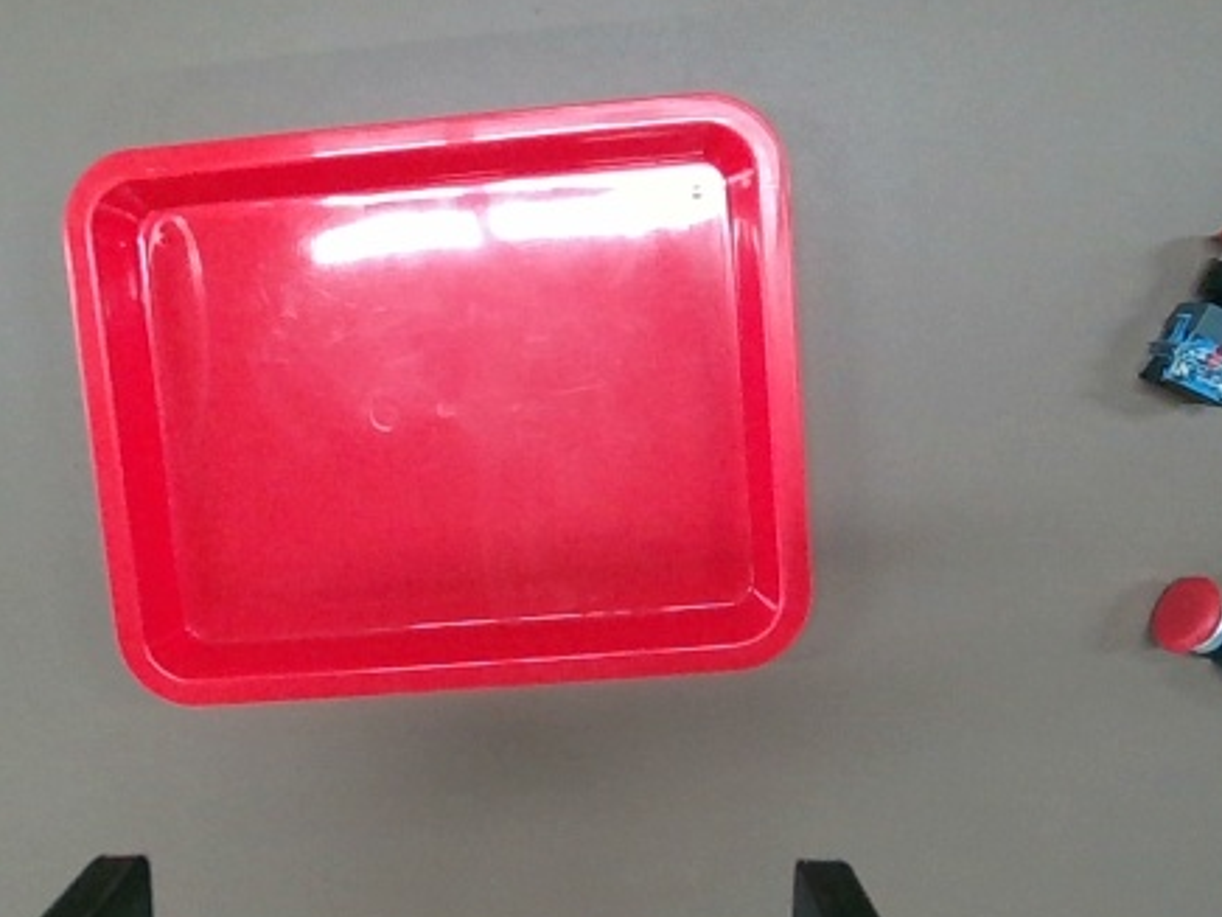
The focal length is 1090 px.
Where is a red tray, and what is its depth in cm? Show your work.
Pixel: (435, 391)
Edges: (87, 428), (800, 377)
Span in pixels = √((800 − 87)² + (428 − 377)²) = 715 px
Real span ≈ 33.2 cm
Depth = focal length × real span / span in pixels = 1090 × 33.2 / 715 = 50.6 cm
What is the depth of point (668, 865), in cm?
55.8
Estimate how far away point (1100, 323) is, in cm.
51.4
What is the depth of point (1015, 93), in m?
0.502
